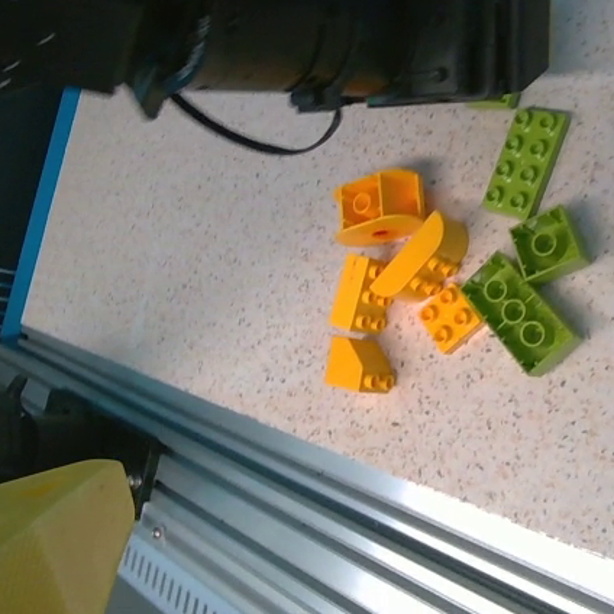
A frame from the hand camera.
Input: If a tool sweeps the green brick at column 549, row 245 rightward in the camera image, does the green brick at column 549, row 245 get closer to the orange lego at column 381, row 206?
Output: No
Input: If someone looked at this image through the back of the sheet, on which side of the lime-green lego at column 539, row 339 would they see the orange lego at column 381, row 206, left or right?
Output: Right
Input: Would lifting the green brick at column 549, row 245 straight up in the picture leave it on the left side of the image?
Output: No
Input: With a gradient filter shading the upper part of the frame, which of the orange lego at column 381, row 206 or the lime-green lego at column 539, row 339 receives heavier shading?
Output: The orange lego
